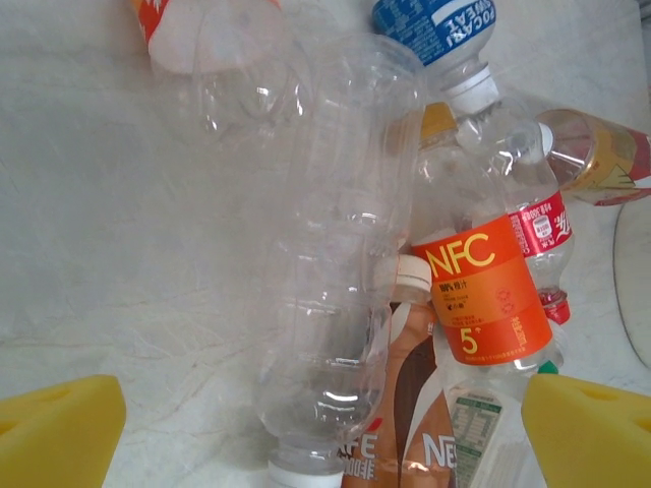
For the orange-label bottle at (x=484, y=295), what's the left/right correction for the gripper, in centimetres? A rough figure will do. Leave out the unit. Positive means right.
9
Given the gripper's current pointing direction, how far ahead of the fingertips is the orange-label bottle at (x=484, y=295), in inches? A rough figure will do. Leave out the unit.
4
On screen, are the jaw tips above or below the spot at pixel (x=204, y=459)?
above
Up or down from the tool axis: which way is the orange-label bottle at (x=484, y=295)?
down
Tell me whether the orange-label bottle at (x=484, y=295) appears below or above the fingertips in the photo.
above
